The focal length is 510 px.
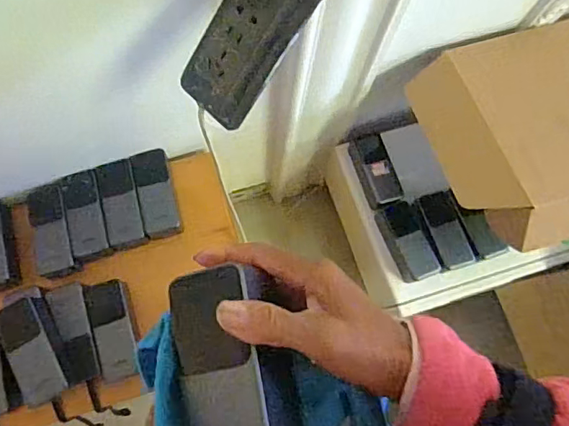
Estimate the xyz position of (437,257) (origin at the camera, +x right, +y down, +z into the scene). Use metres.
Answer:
(0.255, 0.069, 0.923)

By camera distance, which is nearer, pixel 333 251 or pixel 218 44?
pixel 218 44

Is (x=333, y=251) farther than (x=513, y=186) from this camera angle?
Yes

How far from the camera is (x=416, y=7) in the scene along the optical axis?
839mm

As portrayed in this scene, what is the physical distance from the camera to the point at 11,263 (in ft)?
2.46

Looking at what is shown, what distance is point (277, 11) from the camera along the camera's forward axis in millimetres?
396

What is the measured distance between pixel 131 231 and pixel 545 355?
0.76 m

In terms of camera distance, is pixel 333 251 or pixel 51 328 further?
pixel 333 251

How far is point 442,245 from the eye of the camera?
92.3cm

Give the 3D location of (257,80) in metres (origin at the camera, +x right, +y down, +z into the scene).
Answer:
(-0.025, -0.117, 0.436)

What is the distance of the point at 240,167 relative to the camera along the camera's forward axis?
46.65 inches

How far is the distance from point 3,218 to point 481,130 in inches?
28.02

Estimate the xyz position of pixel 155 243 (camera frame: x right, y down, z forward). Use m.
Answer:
(-0.199, 0.043, 0.777)

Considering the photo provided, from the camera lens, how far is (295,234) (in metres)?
1.31

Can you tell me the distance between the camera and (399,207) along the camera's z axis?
93.9 centimetres

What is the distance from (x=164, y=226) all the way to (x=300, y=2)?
471 mm

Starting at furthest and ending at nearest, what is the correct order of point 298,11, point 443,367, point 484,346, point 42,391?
point 484,346, point 42,391, point 298,11, point 443,367

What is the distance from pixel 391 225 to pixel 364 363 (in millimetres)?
652

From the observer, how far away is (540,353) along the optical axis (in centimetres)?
100.3

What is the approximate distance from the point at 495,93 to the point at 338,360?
695mm

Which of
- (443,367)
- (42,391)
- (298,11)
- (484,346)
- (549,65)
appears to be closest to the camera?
(443,367)

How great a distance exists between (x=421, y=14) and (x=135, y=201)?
1.846 feet

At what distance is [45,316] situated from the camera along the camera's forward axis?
701 mm
